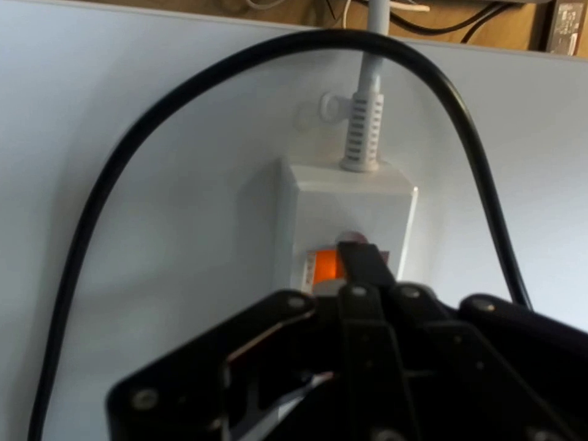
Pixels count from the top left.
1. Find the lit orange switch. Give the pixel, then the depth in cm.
column 324, row 265, 17.9 centimetres
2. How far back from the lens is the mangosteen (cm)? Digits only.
no mangosteen in view
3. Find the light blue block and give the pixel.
not in this picture
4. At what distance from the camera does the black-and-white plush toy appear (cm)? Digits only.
no black-and-white plush toy in view
